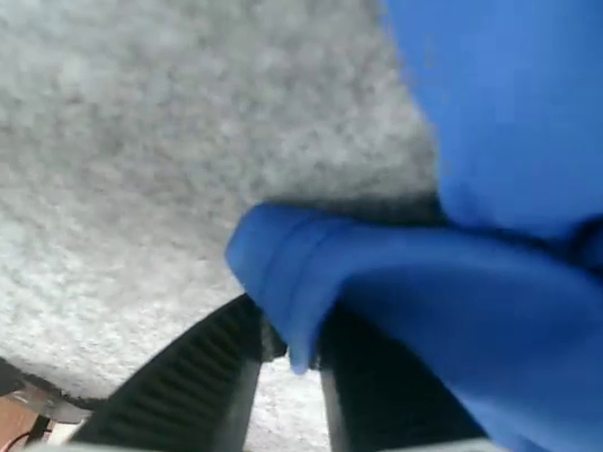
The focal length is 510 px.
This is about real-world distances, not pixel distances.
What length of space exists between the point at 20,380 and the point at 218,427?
165mm

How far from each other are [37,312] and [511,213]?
0.145 metres

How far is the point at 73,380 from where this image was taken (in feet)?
0.692

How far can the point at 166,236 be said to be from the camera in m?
0.119

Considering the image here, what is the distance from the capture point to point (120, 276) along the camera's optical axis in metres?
0.138

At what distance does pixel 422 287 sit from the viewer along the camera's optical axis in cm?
9.6

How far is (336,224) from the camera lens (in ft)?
0.331

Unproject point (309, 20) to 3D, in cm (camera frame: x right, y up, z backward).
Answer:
(0.1, 2.9, -7.2)

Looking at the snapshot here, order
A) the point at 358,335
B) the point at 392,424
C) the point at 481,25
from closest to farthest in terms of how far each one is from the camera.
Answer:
1. the point at 481,25
2. the point at 392,424
3. the point at 358,335

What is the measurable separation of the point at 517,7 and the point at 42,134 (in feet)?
0.284

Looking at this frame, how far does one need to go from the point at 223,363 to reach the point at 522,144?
0.224ft

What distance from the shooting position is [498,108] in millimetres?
75

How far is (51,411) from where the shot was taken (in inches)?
9.56

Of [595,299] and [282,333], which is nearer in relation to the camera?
[595,299]

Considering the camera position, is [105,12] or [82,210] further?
[82,210]

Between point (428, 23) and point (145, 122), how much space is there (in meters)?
0.052

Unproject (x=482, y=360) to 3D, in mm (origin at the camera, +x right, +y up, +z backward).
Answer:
(35, -26, -101)

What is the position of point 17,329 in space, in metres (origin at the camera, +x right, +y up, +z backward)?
(-0.096, -0.035, -0.177)

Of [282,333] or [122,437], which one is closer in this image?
[122,437]

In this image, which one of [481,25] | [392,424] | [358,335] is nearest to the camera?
[481,25]

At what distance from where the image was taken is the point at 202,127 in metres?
0.091

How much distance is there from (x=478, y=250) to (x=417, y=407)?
29 millimetres

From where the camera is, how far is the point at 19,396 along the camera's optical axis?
0.225m
